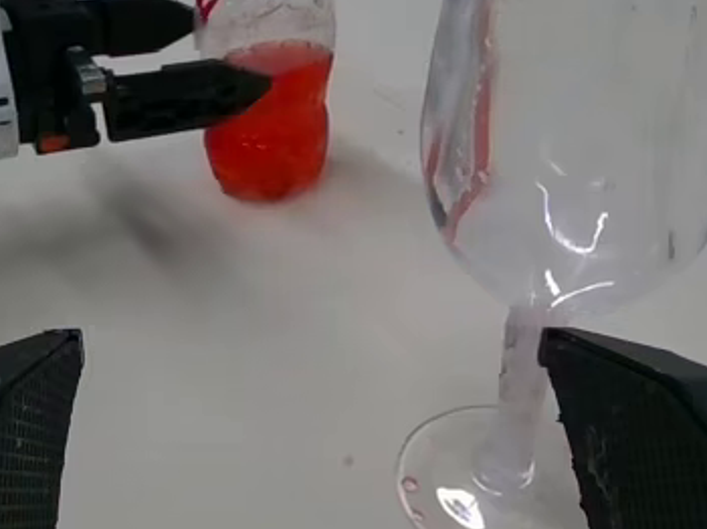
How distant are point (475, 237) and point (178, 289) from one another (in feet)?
0.621

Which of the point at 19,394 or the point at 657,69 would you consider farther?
the point at 657,69

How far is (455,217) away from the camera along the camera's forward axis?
0.619 ft

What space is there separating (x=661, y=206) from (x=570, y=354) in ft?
0.284

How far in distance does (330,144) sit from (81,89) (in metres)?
0.177

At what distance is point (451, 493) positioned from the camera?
0.872 ft

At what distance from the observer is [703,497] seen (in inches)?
2.95

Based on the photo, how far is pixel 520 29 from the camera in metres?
0.158

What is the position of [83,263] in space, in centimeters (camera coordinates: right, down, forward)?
(-12.6, 0.0, 36.1)

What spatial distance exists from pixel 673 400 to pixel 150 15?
341 millimetres

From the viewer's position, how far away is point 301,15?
1.161 ft

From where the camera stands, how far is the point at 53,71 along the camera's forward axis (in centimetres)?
31.2

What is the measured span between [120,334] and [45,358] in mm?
244

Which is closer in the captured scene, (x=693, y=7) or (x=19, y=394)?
(x=19, y=394)

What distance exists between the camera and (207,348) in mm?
316

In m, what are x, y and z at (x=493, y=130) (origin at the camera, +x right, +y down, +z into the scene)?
(0.029, -0.028, 0.172)

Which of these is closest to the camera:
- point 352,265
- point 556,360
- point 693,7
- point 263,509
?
point 556,360

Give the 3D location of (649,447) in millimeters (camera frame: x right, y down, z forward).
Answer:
(29, 18, 84)

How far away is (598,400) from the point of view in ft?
0.313

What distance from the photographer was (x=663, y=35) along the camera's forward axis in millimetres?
155

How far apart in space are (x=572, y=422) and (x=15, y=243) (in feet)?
1.097

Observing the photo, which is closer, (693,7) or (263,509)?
(693,7)

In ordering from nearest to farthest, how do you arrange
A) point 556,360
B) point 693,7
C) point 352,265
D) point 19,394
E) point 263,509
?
point 19,394 → point 556,360 → point 693,7 → point 263,509 → point 352,265
